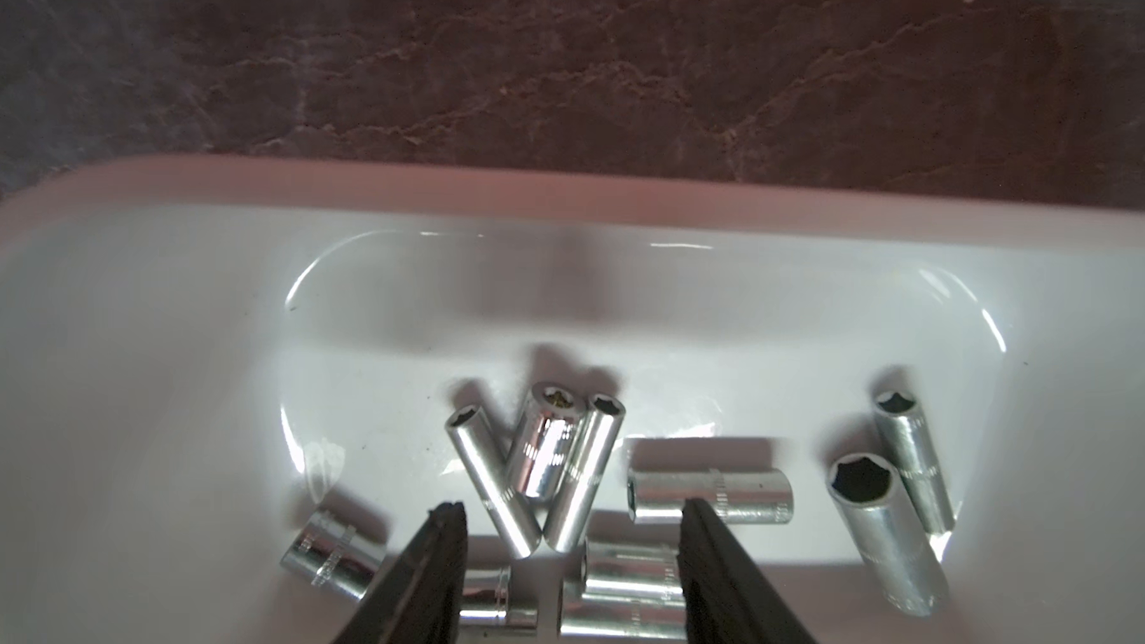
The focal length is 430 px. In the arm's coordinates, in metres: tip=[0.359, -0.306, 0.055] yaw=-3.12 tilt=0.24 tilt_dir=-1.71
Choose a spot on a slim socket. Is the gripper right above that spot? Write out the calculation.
Slim socket: at (468, 426)
Spot straight below the gripper: (568, 442)
Error right in the picture ~ -0.029 m
Error up in the picture ~ 0.004 m
Picture right, in the arm's axes = (cos(yaw), sin(yaw)) = (cos(-3.12), sin(-3.12)) = (-1.000, -0.022)
Picture up, in the arm's axes = (-sin(yaw), cos(yaw)) = (0.022, -1.000)
Move = error right * picture right + error up * picture up = -0.029 * (-1.000, -0.022) + 0.004 * (0.022, -1.000) = (0.029, -0.003) m
Goal = tip + move = (0.359, -0.306) + (0.029, -0.003) = (0.388, -0.309) m
Length of the move = sqrt(0.029**2 + (-0.003)**2) = 0.029 m
Lined up (within 0.02 m)? 0.029 >= 0.02, so no
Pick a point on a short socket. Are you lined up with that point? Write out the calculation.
Short socket: at (552, 411)
Spot straight below the gripper: (568, 442)
Error right in the picture ~ -0.004 m
Error up in the picture ~ 0.009 m
Picture right, in the arm's axes = (cos(yaw), sin(yaw)) = (cos(-3.12), sin(-3.12)) = (-1.000, -0.022)
Picture up, in the arm's axes = (-sin(yaw), cos(yaw)) = (0.022, -1.000)
Move = error right * picture right + error up * picture up = -0.004 * (-1.000, -0.022) + 0.009 * (0.022, -1.000) = (0.004, -0.009) m
Goal = tip + move = (0.359, -0.306) + (0.004, -0.009) = (0.363, -0.315) m
Length of the move = sqrt(0.004**2 + (-0.009)**2) = 0.010 m
Lined up (within 0.02 m)? 0.010 < 0.02, so yes
